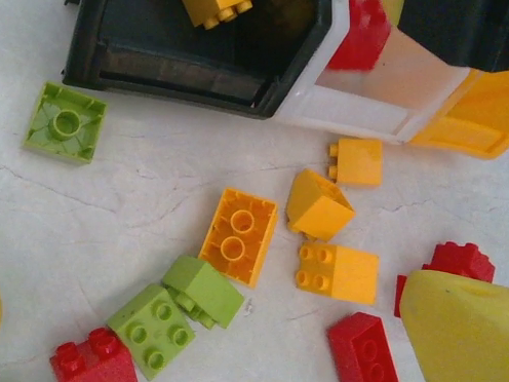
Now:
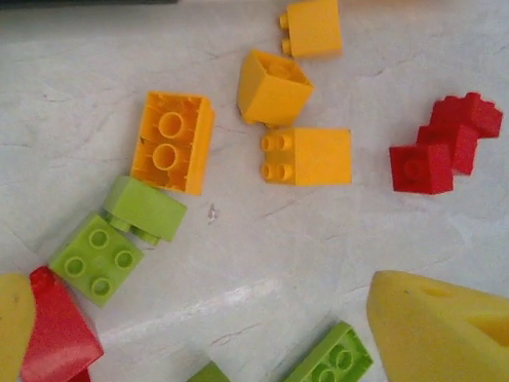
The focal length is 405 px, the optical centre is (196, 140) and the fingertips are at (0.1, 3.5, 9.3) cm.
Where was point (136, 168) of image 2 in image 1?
[204, 253]
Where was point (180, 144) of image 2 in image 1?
[247, 240]
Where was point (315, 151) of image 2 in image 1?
[350, 269]
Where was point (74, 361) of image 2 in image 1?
out of view
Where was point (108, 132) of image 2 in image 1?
[180, 214]
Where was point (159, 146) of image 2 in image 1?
[228, 238]
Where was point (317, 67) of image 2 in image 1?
[350, 194]
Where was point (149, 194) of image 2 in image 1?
[217, 280]
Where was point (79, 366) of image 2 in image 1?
out of view
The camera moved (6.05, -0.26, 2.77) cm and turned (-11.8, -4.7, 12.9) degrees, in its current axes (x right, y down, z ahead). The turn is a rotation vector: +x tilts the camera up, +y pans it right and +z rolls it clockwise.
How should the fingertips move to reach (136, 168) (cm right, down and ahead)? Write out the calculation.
Same point in image 1: (204, 253)
Lens distortion: small
With the camera's turn undone = (204, 253) rotated by (11.8, 4.7, -12.9) degrees = (252, 160)
Parallax in x = 252 − 136 = 116 px
Pixels from centre = 252 − 196 = 56 px
Depth = (focal length × move right − pixels from centre × move ahead) / parallax = (405 × 6.05 − 56 × 2.77) / 116 = (2450.25 − 155.12) / 116 = 2295.13 / 116 = 19.8 cm
Right of the camera = (x − centre x) × depth / focal length = (136 − 196) × 19.8 / 405 = -2.9 cm
Down from the camera = (y − centre y) × depth / focal length = (168 − 140) × 19.8 / 405 = 1.4 cm
From the fingertips = (right, down, depth) − fingertips = (-2.9, 1.4, 19.8) − (0.1, 3.5, 9.3) = (-3.0, -2.1, 10.5) cm
If I closed now, would that point be between the fingertips? no
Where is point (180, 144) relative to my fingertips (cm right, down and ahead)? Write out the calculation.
Same point in image 1: (247, 240)
Lens distortion: small
With the camera's turn undone = (247, 240) rotated by (11.8, 4.7, -12.9) degrees = (291, 139)
Parallax in x = 291 − 180 = 111 px
Pixels from centre = 291 − 196 = 95 px
Depth = (focal length × move right − pixels from centre × move ahead) / parallax = (405 × 6.05 − 95 × 2.77) / 111 = (2450.25 − 263.15) / 111 = 2187.1 / 111 = 19.7 cm
Right of the camera = (x − centre x) × depth / focal length = (180 − 196) × 19.7 / 405 = -0.8 cm
Down from the camera = (y − centre y) × depth / focal length = (144 − 140) × 19.7 / 405 = 0.2 cm
From the fingertips = (right, down, depth) − fingertips = (-0.8, 0.2, 19.7) − (0.1, 3.5, 9.3) = (-0.9, -3.3, 10.4) cm
If I closed now, would that point be between the fingertips? no
